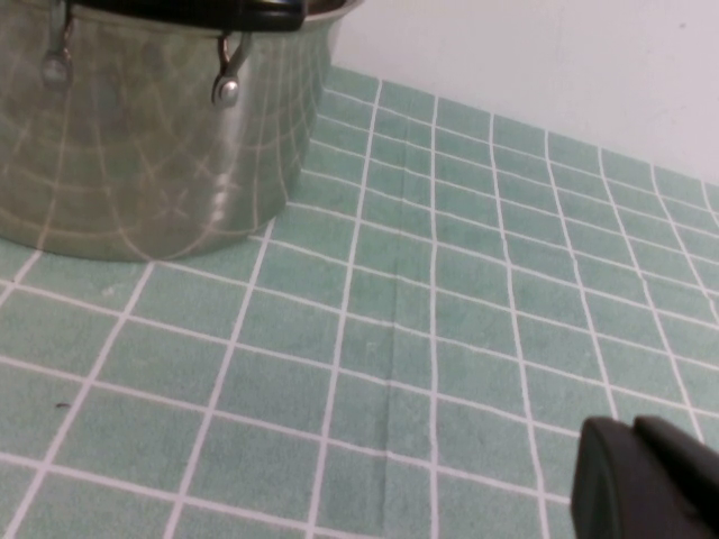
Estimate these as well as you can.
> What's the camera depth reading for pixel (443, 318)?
36.1 cm
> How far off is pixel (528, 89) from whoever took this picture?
56.0 cm
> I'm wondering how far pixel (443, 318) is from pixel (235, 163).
13.5 cm
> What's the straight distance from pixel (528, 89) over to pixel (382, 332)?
31.5 cm
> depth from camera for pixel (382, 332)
33.8 cm
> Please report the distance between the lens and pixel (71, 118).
26.1 cm
